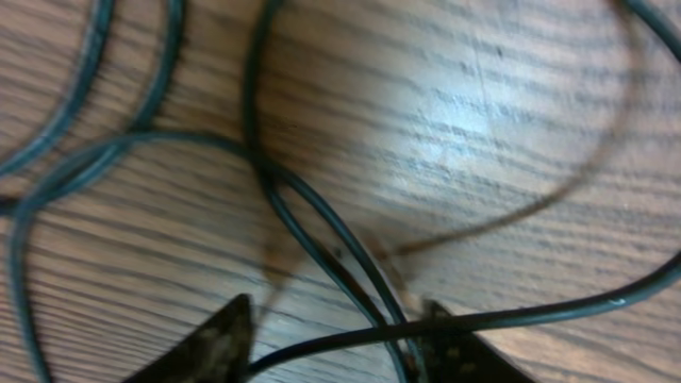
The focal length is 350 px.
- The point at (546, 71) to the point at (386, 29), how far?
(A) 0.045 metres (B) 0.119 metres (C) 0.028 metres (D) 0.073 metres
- (A)
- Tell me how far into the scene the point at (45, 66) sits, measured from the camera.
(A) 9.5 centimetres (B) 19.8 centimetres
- (A)
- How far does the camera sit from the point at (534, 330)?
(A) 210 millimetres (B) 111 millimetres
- (B)
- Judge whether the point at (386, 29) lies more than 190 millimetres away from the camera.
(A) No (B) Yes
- (A)
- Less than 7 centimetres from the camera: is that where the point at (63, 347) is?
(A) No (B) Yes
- (A)
